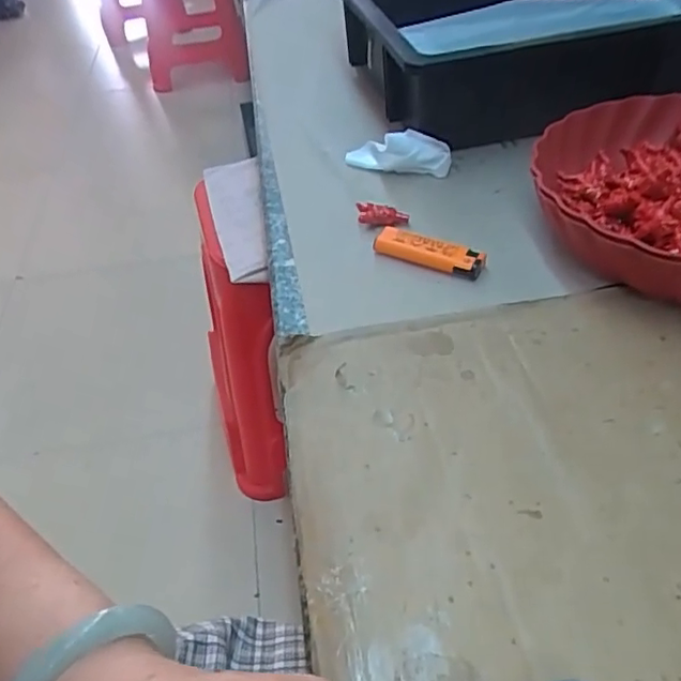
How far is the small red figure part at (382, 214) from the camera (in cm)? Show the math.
Opposite edges: (357, 215), (409, 216)
Actual size ≈ 4.0 cm
Size in pixels = √((409 − 357)² + (216 − 215)²) = 52 px
Focal length ≈ 630 px
Depth = focal length × actual size ÷ size in pixels = 630 × 4.0 ÷ 52 = 48.5 cm
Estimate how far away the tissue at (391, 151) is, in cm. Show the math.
Opposite edges: (346, 153), (451, 164)
Actual size ≈ 9.1 cm
Size in pixels = √((451 − 346)² + (164 − 153)²) = 106 px
Depth = focal length × actual size ÷ size in pixels = 630 × 9.1 ÷ 106 = 54.1 cm
